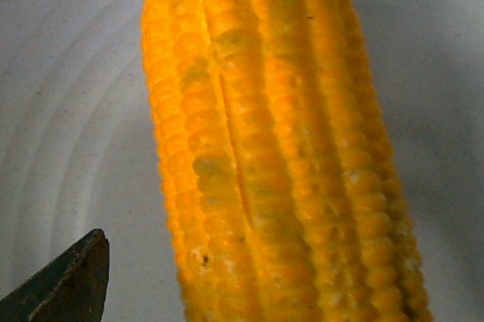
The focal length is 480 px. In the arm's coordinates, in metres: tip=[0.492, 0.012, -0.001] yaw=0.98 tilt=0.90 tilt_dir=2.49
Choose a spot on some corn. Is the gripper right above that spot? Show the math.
Corn: at (308, 316)
Going straight down, the gripper lands at: (302, 240)
Offset right in the picture ≈ -0.002 m
Offset up in the picture ≈ -0.016 m
Picture right, in the arm's axes = (cos(yaw), sin(yaw)) = (cos(0.98), sin(0.98)) = (0.557, 0.830)
Picture up, in the arm's axes = (-sin(yaw), cos(yaw)) = (-0.830, 0.557)
Move = offset right × picture right + offset up × picture up = -0.002 × (0.557, 0.830) + (-0.016) × (-0.830, 0.557) = (0.012, -0.011) m
Goal = tip + move = (0.492, 0.012) + (0.012, -0.011) = (0.504, 0.001) m
Distance to move = √(0.012² + (-0.011)²) = 0.016 m
Lined up (within 0.02 m)? 0.016 < 0.02, so yes
